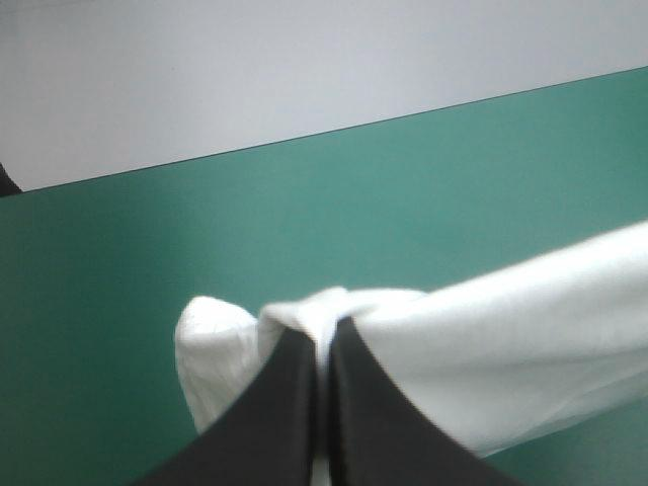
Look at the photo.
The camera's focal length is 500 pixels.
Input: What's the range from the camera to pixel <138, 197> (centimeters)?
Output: 59 cm
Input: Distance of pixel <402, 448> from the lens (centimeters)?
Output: 7 cm
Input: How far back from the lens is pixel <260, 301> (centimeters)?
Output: 53 cm
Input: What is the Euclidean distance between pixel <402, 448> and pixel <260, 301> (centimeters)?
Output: 47 cm
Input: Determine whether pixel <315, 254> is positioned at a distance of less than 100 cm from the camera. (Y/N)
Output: Y
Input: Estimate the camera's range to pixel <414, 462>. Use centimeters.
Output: 6 cm
